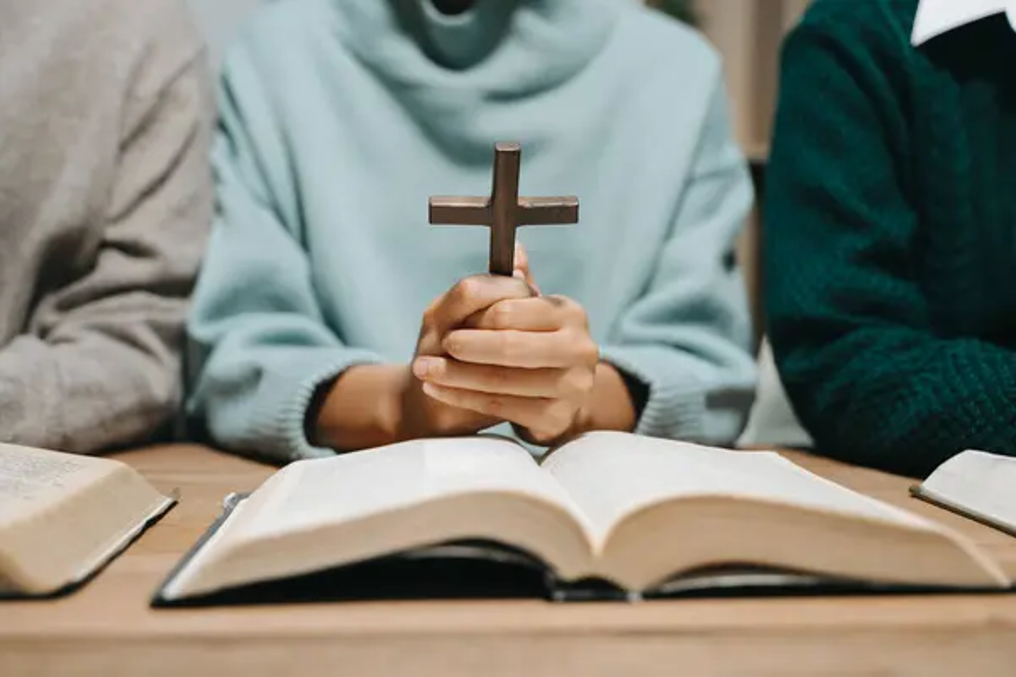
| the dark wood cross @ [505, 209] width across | 3.0 inches |
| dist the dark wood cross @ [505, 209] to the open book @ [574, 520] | 7.8 inches |
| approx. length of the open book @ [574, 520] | 13.2 inches |
